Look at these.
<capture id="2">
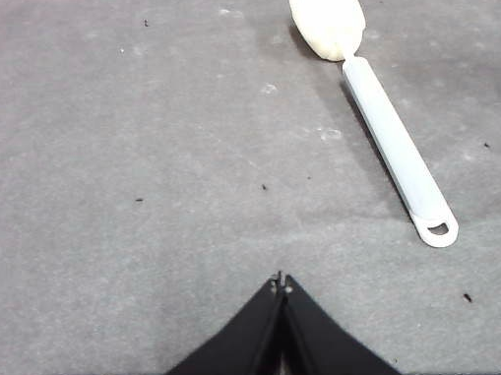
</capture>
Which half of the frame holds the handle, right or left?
Right
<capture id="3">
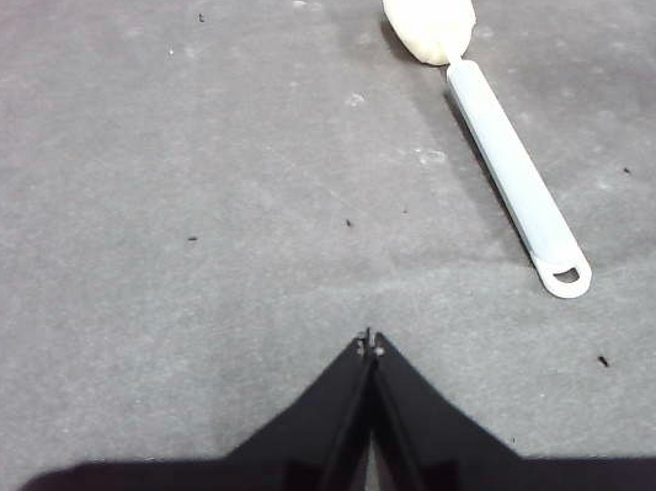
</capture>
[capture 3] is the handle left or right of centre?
Right
